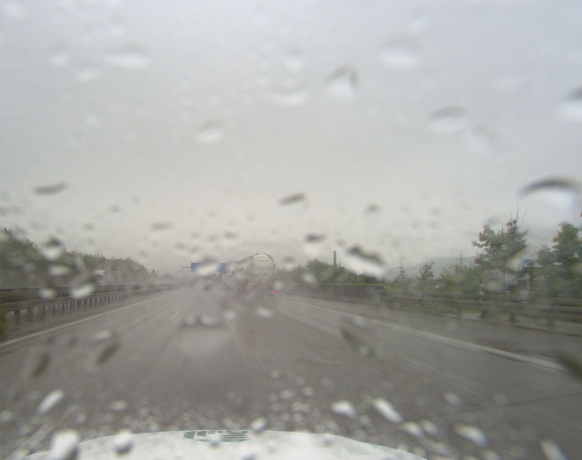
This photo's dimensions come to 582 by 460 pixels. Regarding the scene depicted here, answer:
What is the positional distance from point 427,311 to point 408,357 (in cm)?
1080

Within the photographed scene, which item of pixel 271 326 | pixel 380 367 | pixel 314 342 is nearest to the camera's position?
pixel 380 367

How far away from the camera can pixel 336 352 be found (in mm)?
8315

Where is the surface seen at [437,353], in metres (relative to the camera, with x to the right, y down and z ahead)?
(2.85, 2.50, 8.51)

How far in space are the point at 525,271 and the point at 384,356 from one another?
69.1 ft

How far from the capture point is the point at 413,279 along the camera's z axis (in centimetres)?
3902

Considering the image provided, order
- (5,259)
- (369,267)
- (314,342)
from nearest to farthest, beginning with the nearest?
(314,342)
(369,267)
(5,259)

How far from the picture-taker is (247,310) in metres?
31.0

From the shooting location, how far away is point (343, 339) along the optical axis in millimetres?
10423

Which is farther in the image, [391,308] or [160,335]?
[160,335]

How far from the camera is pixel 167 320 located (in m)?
56.5

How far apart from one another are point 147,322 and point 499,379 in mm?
56100

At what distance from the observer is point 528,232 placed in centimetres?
2625

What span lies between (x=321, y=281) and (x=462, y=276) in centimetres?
2796

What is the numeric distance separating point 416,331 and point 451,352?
11.3 ft

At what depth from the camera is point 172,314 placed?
5686cm

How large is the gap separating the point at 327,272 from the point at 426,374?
5419 centimetres

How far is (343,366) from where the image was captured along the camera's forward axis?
23.0 ft

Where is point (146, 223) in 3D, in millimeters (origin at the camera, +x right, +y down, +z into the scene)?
(-21857, -1019, 57033)

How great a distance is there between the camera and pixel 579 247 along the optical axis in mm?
23248

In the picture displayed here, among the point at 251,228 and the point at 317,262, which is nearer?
the point at 251,228

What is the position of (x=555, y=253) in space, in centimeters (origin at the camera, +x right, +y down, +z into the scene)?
(1356, 148, 2440)

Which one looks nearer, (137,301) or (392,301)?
(392,301)
